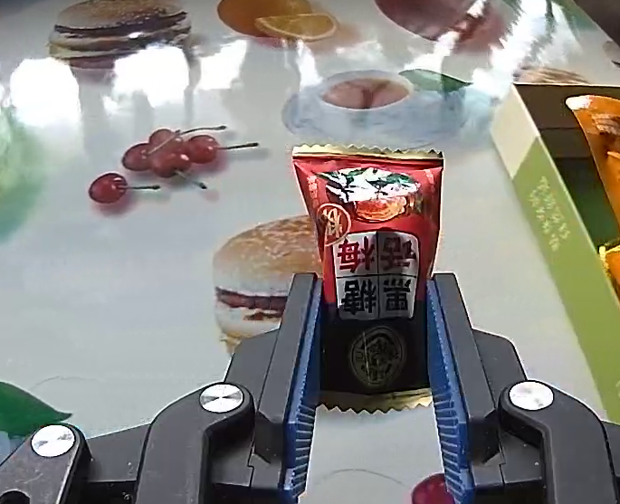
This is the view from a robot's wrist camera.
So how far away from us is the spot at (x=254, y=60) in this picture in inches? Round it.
12 in
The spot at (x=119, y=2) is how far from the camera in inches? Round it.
13 in
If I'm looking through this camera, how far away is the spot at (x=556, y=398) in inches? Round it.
3 in
